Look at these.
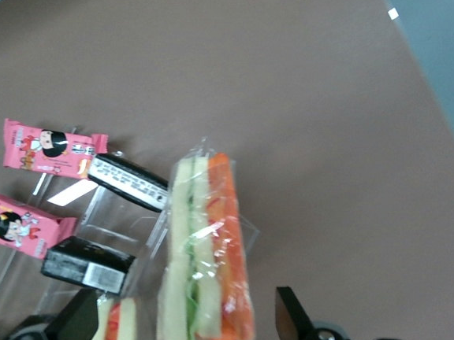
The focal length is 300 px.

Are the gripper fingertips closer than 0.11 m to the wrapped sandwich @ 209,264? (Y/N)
Y
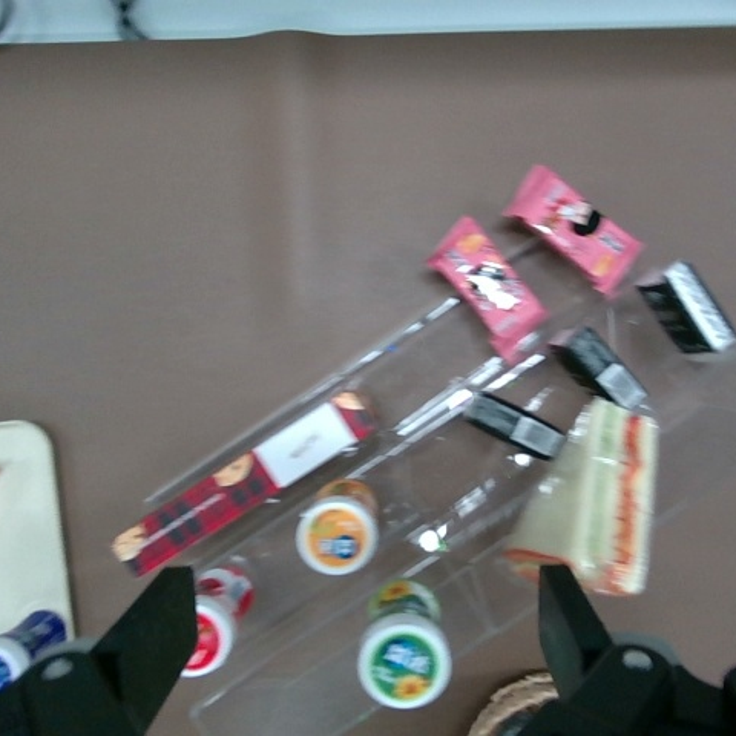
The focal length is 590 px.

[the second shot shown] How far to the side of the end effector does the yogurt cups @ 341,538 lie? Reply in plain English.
The sideways correction needed to align the end effector with the yogurt cups @ 341,538 is 0.042 m left.
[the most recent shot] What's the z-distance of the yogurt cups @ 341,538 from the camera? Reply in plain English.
The yogurt cups @ 341,538 has a depth from the camera of 0.428 m.
